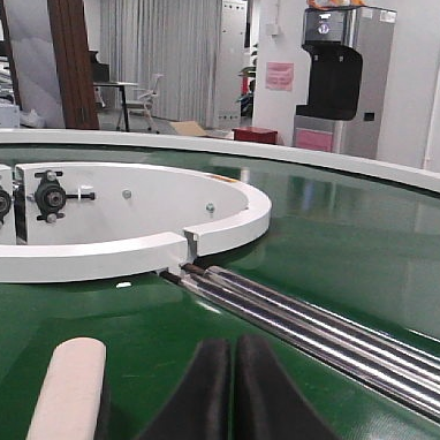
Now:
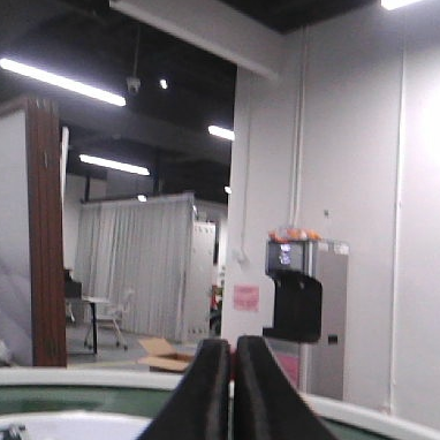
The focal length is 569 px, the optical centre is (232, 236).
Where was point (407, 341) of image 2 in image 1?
out of view
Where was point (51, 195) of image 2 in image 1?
out of view
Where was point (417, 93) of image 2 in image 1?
out of view
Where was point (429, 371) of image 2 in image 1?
out of view
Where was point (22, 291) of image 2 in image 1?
[46, 55]
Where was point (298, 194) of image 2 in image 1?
out of view
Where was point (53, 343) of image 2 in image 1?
[83, 111]
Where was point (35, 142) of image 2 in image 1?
out of view
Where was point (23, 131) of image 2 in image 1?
out of view
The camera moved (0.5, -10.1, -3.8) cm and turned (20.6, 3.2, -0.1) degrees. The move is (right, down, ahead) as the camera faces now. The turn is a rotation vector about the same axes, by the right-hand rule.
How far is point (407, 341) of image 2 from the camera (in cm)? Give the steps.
Same point in image 1: out of view, so can't triangulate
Depth: about 360.4 cm
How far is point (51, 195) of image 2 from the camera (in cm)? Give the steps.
Same point in image 1: out of view, so can't triangulate
Depth: about 217.5 cm
